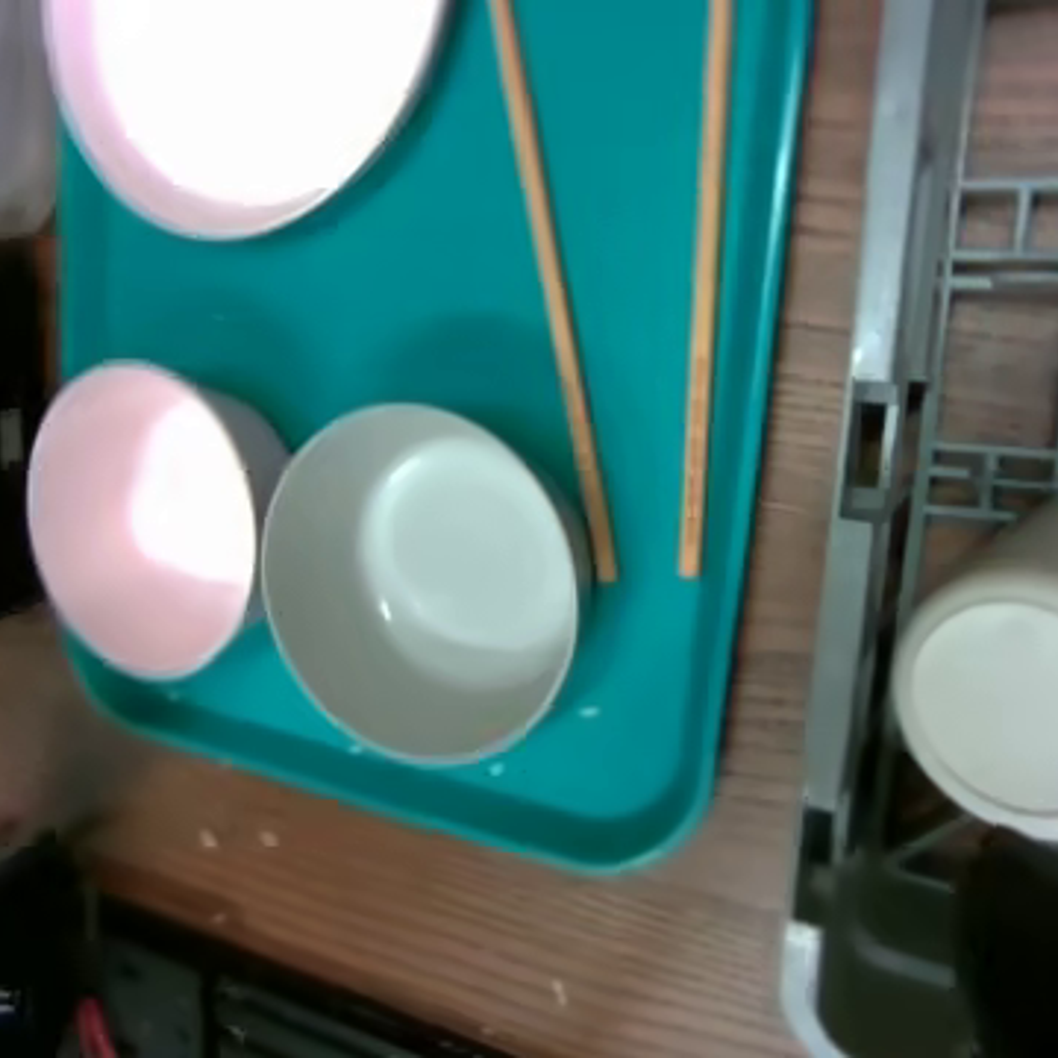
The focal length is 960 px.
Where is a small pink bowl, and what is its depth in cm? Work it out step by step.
Pixel: (157, 459)
Opposite edges: (123, 668), (173, 379)
Size in the image = √((173 - 123)² + (668 - 379)²) = 293 px
Physical size ≈ 11.7 cm
Depth = focal length · physical size / size in the image = 960 · 11.7 / 293 = 38.3 cm
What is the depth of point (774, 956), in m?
0.329
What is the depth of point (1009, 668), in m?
0.184
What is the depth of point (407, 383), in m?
0.356
